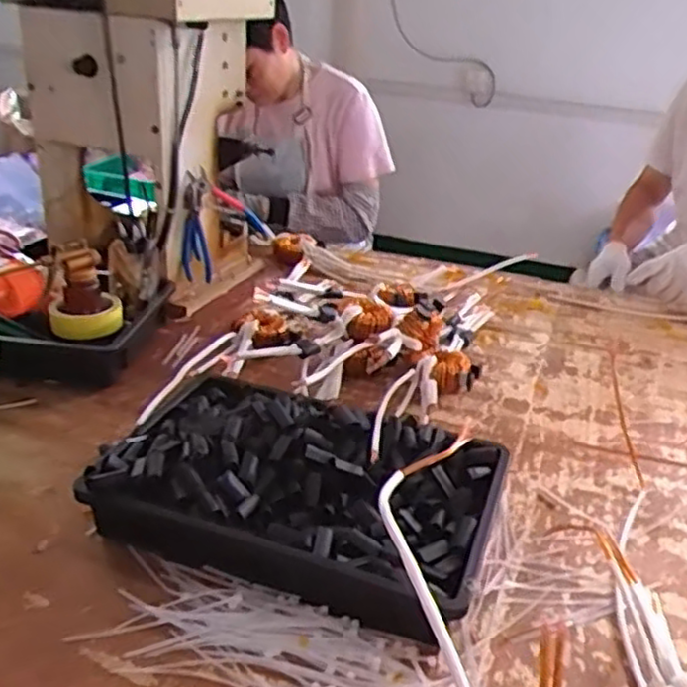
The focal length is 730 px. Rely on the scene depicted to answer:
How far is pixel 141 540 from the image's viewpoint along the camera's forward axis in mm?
644

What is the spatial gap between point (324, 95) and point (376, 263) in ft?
1.126

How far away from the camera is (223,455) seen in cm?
66.5

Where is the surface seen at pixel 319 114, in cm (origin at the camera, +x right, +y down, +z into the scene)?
(-4.7, -43.9, 139.2)

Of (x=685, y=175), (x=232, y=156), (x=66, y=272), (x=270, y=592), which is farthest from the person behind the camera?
(x=685, y=175)

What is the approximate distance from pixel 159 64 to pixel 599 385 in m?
0.699

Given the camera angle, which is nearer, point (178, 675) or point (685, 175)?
point (178, 675)

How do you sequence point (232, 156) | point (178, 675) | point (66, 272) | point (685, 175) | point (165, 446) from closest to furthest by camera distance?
point (178, 675) → point (165, 446) → point (66, 272) → point (232, 156) → point (685, 175)

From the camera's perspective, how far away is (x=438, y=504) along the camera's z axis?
684 millimetres

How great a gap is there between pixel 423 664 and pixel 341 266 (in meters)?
0.826

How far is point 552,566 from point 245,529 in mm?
290

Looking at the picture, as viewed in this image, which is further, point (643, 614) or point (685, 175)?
point (685, 175)

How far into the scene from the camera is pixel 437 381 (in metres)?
0.930

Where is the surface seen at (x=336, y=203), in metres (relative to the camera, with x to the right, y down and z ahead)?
(-0.015, -0.274, 1.421)

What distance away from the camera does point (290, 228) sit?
1.402m

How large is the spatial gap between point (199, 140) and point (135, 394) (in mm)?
376

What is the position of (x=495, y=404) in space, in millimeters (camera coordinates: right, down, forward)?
(195, 78, 933)

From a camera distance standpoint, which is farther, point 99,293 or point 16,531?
point 99,293

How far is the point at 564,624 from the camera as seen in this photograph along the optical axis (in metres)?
0.622

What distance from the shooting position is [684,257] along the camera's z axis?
1154 millimetres

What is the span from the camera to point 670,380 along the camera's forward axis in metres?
1.015

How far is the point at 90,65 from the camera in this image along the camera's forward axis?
0.908 m

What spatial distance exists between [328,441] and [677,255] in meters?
0.757
